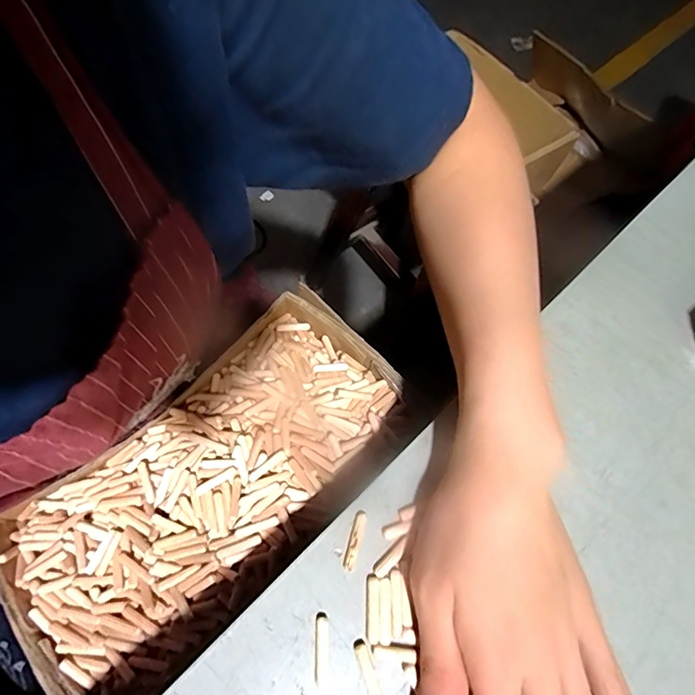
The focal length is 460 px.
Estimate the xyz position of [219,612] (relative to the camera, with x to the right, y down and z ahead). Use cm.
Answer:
(-8.1, 16.8, 29.3)

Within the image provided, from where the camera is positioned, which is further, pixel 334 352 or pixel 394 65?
pixel 334 352

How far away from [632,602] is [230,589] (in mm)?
234

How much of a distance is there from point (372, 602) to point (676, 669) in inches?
6.33

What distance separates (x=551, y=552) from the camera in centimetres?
22.4

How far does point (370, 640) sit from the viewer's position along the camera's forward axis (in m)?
0.229

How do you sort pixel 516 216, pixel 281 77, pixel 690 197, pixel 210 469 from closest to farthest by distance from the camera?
pixel 281 77
pixel 516 216
pixel 210 469
pixel 690 197

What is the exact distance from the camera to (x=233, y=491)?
314mm

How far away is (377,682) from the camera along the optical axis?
0.222 meters

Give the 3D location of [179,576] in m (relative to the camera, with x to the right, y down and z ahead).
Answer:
(-0.109, 0.149, 0.300)

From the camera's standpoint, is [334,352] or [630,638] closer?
[630,638]

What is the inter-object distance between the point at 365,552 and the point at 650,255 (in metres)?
0.300

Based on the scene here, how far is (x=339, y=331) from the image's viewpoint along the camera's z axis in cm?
38.6

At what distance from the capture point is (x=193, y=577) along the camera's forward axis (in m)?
0.298

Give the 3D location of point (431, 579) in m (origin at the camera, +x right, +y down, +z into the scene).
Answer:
(0.039, 0.108, 0.215)

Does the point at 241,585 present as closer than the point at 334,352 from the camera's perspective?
Yes

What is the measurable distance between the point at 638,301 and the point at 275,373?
0.275m

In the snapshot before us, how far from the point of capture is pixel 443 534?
0.221m

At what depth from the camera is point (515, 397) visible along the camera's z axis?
240mm

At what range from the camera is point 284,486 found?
0.316 m

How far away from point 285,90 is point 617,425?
10.69 inches

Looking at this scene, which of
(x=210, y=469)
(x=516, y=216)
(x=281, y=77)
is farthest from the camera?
(x=210, y=469)

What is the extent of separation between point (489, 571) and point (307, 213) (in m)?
1.231
